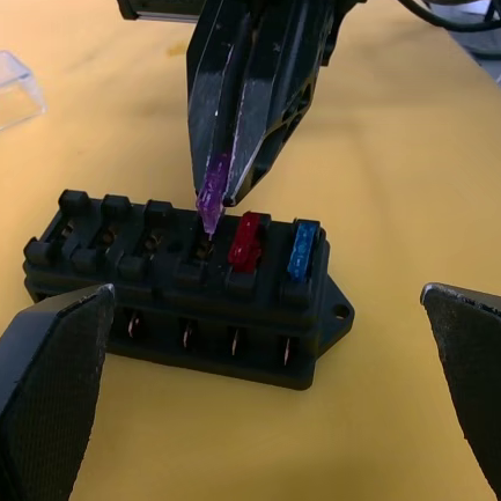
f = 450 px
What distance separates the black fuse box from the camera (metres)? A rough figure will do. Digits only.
0.13
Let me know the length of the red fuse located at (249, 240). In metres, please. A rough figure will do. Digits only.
0.02
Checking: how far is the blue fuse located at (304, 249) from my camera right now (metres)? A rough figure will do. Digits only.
0.13
